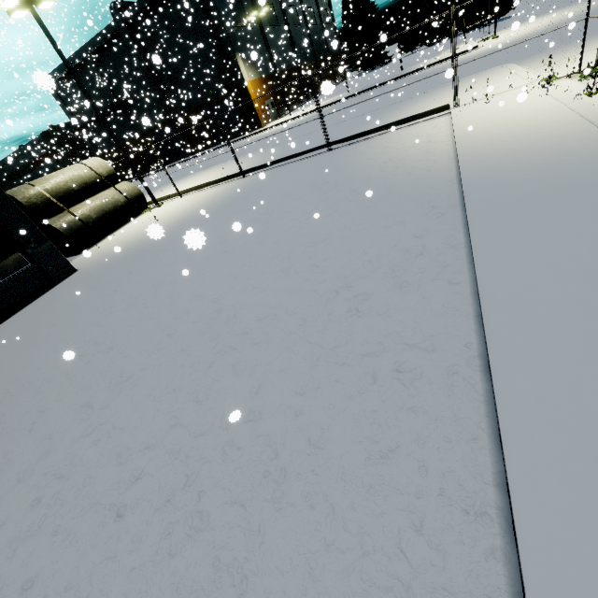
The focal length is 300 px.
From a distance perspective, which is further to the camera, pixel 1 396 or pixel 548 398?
pixel 1 396

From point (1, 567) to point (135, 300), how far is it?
5589mm

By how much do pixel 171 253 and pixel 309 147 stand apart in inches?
386

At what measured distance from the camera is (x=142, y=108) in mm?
41781

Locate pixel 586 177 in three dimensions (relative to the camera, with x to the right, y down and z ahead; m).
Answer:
(4.62, -1.95, 4.81)

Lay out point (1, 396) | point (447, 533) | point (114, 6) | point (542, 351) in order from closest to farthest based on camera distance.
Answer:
1. point (447, 533)
2. point (542, 351)
3. point (1, 396)
4. point (114, 6)

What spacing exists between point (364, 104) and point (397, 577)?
90.7ft

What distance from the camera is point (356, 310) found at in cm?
448

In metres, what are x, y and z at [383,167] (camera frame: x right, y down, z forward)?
(2.62, -4.08, 9.28)

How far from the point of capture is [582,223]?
4.01m

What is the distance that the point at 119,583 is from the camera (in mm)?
2699

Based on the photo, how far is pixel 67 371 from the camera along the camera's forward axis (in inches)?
242

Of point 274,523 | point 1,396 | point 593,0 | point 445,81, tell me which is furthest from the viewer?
point 593,0

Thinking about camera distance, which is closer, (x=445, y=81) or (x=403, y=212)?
(x=403, y=212)

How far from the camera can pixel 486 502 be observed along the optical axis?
7.38 feet

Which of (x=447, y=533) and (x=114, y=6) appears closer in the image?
(x=447, y=533)

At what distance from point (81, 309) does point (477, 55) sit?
3042 cm

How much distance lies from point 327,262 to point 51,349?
276 inches

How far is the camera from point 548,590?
1735 mm

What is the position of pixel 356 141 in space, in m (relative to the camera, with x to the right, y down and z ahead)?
(2.54, -6.96, 13.23)

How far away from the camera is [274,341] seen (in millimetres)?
4562

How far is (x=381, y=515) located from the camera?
95.0 inches

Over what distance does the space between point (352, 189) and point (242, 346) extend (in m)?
6.12
